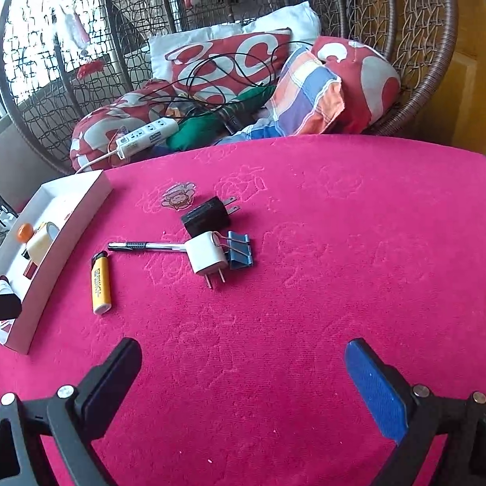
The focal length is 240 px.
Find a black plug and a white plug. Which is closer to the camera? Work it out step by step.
Black plug: at (211, 215), depth ≈ 22.5 cm
White plug: at (206, 256), depth ≈ 19.8 cm
Depths: 19.8 < 22.5
Answer: white plug
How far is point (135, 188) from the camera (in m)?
0.335
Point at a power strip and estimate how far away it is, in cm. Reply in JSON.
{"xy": [154, 133], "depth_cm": 40.4}
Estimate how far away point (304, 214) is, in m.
0.234
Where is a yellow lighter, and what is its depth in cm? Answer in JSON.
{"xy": [101, 295], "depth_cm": 22.3}
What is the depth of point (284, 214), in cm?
24.0
